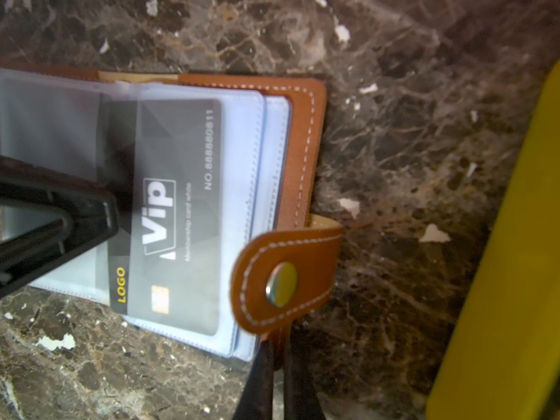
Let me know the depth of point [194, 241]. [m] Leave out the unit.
0.092
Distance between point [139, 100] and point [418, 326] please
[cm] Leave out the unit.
13.0
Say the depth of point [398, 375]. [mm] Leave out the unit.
85
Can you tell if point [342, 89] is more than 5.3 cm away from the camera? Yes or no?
Yes.
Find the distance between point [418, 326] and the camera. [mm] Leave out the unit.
82
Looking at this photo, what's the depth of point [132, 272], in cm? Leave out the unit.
10.0
